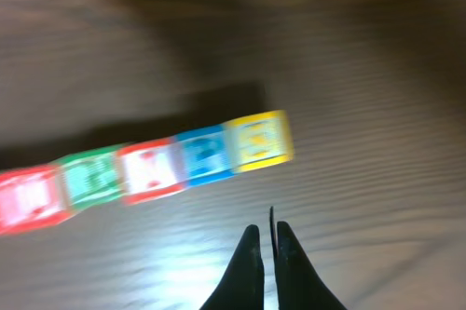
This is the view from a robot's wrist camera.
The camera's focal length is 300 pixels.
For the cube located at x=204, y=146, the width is 24 mm.
